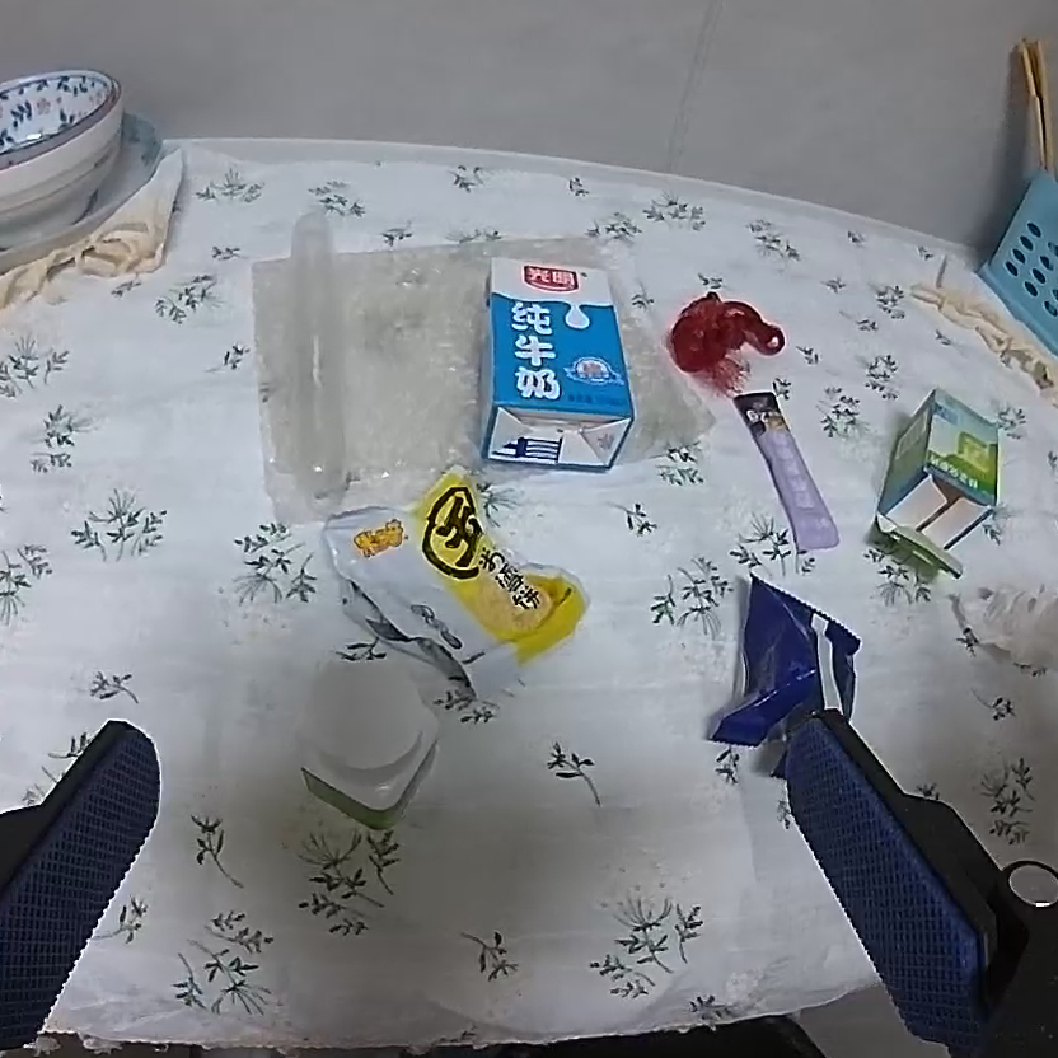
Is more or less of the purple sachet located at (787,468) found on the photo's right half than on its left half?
more
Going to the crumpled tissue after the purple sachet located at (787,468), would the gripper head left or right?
right
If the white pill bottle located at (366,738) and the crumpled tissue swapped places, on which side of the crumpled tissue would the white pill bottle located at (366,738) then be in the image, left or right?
right
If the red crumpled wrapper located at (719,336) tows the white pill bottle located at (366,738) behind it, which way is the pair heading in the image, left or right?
right
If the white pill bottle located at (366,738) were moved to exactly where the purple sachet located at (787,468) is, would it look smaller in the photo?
yes
